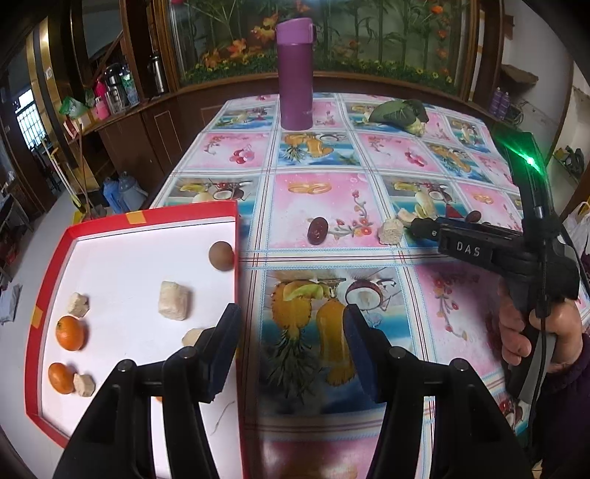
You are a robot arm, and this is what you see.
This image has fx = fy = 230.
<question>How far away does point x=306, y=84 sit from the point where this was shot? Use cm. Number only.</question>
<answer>32.8</answer>
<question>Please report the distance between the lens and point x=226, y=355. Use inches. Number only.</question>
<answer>3.3</answer>
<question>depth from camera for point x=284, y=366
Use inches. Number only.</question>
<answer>6.1</answer>
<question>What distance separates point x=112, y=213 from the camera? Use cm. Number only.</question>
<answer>145.7</answer>
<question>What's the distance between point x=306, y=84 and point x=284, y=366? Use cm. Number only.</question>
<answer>42.1</answer>
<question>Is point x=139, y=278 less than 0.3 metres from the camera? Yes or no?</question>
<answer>Yes.</answer>
